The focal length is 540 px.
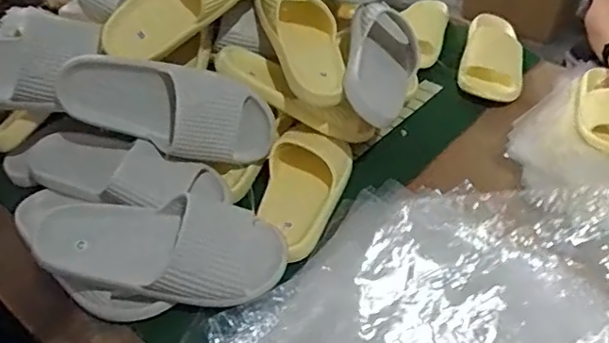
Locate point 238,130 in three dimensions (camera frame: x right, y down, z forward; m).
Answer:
(-0.084, -0.052, 0.691)

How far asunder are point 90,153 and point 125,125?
64 millimetres

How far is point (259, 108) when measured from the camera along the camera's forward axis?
708 mm

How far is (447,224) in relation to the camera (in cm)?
55.9

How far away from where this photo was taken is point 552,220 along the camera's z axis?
500 mm

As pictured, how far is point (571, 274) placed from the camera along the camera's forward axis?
456 millimetres

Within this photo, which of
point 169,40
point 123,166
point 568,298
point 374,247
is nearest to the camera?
point 568,298

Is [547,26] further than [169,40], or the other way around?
[547,26]

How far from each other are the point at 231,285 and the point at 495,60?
23.33 inches

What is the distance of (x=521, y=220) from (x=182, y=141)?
15.16 inches

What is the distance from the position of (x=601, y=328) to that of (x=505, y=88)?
56.4 centimetres

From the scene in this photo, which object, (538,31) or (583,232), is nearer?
(583,232)

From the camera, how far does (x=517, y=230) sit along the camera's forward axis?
515mm

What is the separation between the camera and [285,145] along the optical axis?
2.346 ft

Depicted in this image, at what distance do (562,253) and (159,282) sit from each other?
14.88 inches

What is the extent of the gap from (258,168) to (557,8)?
1.88 metres

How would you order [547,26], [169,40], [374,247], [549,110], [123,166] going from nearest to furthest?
[374,247]
[123,166]
[169,40]
[549,110]
[547,26]

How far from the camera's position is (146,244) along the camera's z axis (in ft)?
1.89

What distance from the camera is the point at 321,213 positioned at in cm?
68.0

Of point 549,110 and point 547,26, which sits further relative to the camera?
point 547,26

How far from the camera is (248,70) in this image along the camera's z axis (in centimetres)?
73.3

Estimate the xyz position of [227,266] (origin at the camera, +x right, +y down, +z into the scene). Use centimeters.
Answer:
(-8.1, 10.0, 57.7)

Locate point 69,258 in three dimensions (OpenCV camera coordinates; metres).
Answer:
(-0.247, 0.092, 0.572)
